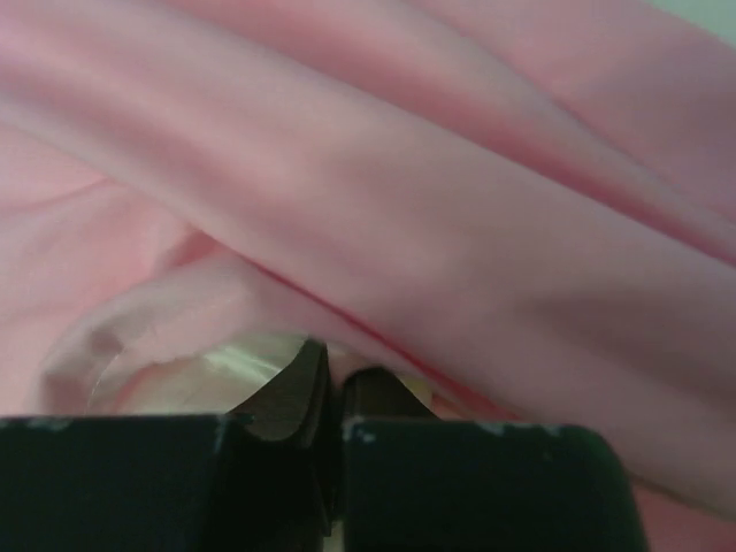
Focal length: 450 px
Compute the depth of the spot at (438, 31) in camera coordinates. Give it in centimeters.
Roughly 13.6 centimeters.
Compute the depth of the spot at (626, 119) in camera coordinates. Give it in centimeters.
Roughly 13.3 centimeters.
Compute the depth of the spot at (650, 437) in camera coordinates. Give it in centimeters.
Roughly 11.8 centimeters.
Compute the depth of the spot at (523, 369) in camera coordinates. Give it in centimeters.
Roughly 12.5 centimeters.
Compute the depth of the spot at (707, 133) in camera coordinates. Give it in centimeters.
Roughly 13.0 centimeters.
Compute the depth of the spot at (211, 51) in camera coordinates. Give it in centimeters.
Roughly 14.1 centimeters.
